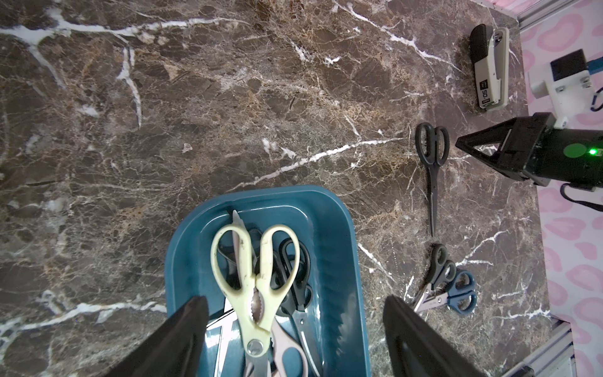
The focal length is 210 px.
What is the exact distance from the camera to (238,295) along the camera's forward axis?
0.650ft

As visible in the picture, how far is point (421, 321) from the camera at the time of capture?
0.077 m

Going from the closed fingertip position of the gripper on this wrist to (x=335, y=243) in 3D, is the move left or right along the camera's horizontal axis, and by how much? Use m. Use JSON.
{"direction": "right", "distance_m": 0.044}

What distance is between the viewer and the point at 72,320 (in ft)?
0.575

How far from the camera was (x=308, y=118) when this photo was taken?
271 mm

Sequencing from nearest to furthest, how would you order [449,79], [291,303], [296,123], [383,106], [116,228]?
[116,228]
[291,303]
[296,123]
[383,106]
[449,79]

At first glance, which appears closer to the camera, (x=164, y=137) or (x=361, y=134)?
(x=164, y=137)

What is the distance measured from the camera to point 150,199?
20.2cm

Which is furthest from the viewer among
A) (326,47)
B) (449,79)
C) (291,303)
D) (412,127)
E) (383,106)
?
(449,79)

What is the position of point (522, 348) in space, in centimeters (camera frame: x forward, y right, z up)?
(43.4, 46.9, -31.0)

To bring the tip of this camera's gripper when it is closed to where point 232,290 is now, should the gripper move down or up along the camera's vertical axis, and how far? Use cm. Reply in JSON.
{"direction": "down", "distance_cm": 4.1}

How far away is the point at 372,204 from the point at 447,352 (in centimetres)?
25.0

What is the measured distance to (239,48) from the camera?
243mm

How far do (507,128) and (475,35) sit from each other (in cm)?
25.2

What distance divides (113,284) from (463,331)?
0.513 meters

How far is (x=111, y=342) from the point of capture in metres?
0.184

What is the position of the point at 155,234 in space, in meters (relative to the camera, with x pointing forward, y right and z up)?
(0.201, -0.133, -0.042)

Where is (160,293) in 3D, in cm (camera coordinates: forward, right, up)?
(20.0, -12.8, -9.4)

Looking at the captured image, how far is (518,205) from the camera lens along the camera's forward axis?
0.460 meters

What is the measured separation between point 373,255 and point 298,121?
0.666ft

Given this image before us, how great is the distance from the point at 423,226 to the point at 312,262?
20.8cm

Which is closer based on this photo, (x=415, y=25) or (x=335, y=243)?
(x=335, y=243)

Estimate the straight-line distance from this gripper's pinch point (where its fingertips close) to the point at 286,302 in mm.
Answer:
152

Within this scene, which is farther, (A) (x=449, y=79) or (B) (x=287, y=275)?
(A) (x=449, y=79)

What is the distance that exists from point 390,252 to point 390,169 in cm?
11.7

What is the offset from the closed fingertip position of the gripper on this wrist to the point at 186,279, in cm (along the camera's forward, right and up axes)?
(8.5, -9.2, -2.3)

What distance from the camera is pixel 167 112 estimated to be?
0.211m
